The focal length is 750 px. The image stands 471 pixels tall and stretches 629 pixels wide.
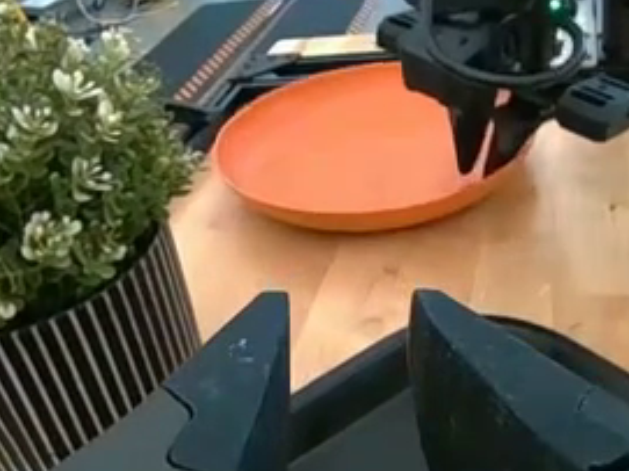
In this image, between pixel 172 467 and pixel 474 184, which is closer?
pixel 172 467

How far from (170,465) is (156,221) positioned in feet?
0.948

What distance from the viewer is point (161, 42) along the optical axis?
339.6 cm

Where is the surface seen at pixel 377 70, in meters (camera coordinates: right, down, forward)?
(0.055, -0.149, 0.676)

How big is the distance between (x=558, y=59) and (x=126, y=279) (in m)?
0.313

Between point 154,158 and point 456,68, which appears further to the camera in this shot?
point 456,68

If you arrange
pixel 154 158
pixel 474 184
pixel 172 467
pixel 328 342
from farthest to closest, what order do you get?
pixel 474 184
pixel 328 342
pixel 154 158
pixel 172 467

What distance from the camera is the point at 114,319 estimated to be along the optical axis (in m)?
0.320

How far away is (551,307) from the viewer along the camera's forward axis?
0.430 meters

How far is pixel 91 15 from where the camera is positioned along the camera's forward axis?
4033 millimetres

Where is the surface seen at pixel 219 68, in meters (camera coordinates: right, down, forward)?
(-0.388, -0.678, 3.007)

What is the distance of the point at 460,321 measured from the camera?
0.093 m

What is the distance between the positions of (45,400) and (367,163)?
34.6 centimetres

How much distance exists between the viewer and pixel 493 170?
1.722 ft

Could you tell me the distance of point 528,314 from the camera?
43.0cm

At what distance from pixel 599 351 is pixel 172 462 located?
37.4 cm

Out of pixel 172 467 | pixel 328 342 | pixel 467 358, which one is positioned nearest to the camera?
pixel 172 467

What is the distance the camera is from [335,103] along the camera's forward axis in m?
0.675

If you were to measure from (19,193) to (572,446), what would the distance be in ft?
0.874

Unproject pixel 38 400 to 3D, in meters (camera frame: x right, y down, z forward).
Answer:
(-0.119, 0.071, 0.321)

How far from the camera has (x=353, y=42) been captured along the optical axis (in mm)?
804

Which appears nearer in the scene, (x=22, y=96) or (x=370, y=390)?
(x=22, y=96)

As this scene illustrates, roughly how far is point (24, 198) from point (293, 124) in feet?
1.272
